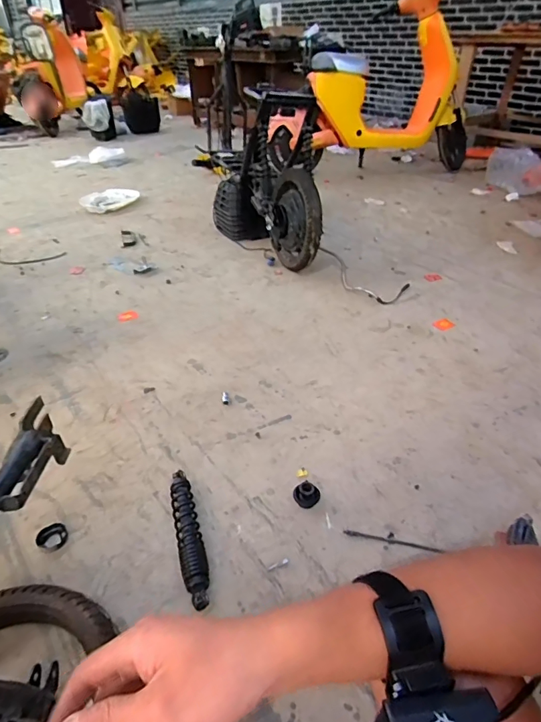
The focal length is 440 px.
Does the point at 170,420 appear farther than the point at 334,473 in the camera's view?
Yes

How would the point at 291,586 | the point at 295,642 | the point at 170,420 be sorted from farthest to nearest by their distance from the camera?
the point at 170,420 > the point at 291,586 > the point at 295,642

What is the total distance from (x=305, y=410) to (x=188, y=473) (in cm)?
34.6

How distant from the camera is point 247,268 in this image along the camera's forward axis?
1843 mm

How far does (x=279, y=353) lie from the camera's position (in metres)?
1.355

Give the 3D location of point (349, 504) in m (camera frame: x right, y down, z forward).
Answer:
(0.166, 0.301, 0.911)

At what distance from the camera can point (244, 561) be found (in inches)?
31.63

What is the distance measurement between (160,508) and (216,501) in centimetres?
11.5

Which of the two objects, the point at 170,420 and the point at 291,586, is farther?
the point at 170,420

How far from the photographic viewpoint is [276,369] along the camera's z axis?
1293mm

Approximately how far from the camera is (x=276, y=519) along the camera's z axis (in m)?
0.876

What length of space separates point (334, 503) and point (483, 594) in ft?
2.143

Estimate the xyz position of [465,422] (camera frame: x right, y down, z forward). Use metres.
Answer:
(0.500, 0.157, 1.115)

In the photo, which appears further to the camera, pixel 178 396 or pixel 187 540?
pixel 178 396

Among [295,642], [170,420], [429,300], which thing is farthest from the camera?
[429,300]

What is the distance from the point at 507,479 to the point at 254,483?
56.0 centimetres

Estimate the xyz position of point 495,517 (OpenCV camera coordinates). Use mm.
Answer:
(462, 321, 894)

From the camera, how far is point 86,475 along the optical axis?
0.968 metres

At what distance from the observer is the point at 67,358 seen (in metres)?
1.321

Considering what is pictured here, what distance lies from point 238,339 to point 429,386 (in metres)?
0.596

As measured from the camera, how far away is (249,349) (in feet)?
4.449

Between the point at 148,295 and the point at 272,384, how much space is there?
71.1 cm

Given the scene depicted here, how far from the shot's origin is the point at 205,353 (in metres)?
1.330
